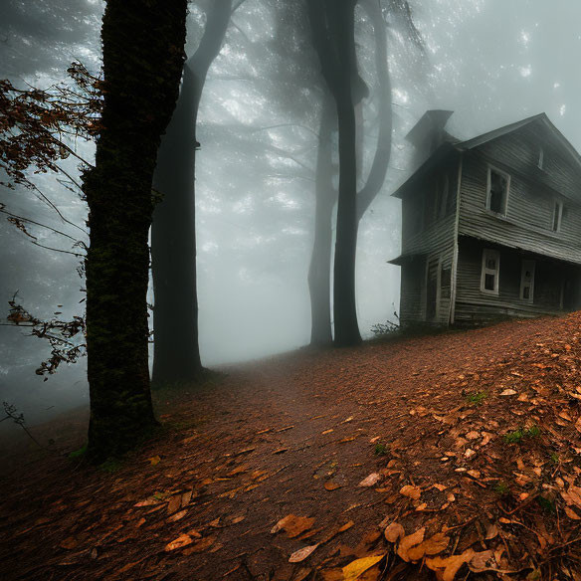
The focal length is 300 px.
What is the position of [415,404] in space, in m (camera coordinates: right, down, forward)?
(1.41, 1.21, 3.39)

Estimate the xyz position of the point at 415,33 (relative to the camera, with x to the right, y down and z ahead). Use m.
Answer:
(5.72, -11.71, 11.79)

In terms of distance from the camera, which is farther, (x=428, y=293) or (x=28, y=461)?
(x=428, y=293)

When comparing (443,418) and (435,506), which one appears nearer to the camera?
(435,506)

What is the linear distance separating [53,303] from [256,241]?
78.7 ft

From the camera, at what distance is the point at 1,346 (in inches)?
1114

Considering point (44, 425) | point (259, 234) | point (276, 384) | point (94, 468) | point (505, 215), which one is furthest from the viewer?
point (259, 234)

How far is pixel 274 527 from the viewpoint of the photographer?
193cm

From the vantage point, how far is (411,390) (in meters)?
4.08

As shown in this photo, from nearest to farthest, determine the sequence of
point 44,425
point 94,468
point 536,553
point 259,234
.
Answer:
point 536,553 < point 94,468 < point 44,425 < point 259,234

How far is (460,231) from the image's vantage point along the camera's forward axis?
421 inches

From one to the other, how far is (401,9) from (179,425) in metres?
17.1

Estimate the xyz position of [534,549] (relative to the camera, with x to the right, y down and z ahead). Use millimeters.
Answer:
(1122, 1152, 1442)

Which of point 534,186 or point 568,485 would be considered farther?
point 534,186

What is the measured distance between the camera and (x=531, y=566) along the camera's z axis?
1374 mm

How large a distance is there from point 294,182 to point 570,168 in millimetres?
16419

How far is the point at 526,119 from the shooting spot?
11.9m

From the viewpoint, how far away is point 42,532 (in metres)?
2.53

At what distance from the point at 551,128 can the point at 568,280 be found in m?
7.40

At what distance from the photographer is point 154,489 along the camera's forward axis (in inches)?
108

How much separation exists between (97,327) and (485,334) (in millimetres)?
8942

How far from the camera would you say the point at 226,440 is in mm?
3639

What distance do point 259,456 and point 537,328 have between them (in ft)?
22.8
